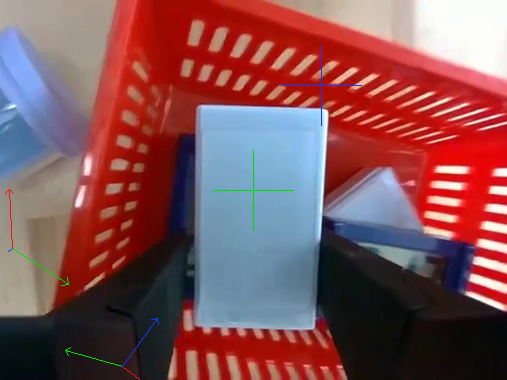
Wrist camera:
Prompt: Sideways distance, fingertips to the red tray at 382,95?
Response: 4.5 centimeters to the right

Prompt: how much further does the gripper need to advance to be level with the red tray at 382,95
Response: 2.6 centimeters

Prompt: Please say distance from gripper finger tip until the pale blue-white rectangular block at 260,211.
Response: 1.8 centimeters

